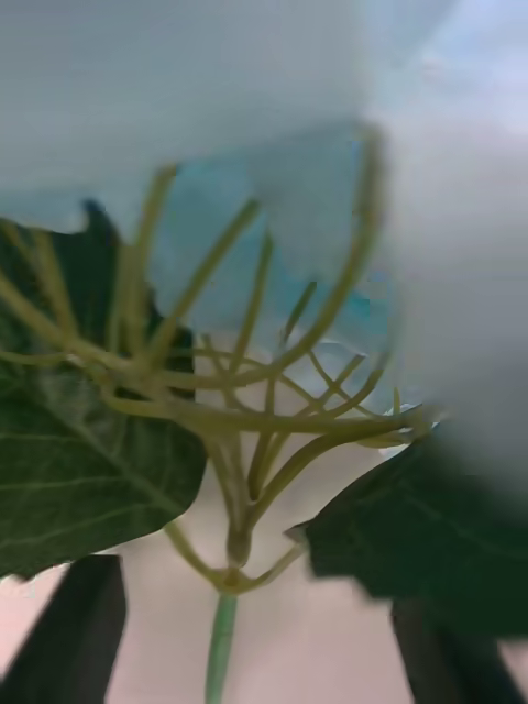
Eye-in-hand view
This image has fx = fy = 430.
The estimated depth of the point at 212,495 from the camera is 4.7 inches.
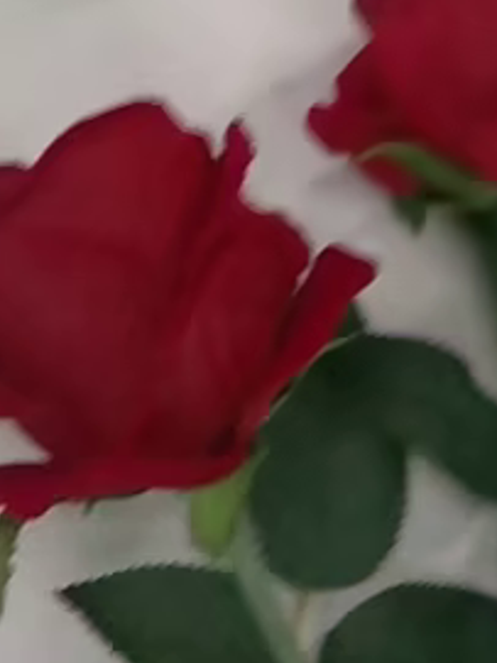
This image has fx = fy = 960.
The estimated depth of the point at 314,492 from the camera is 9.1 inches.
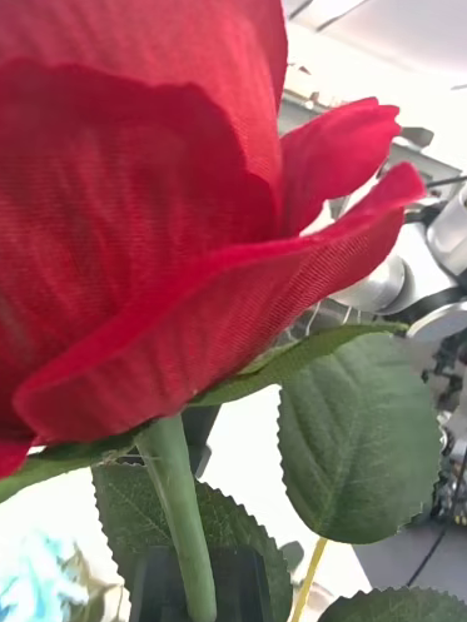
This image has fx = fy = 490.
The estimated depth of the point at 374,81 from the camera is 188.1 inches.
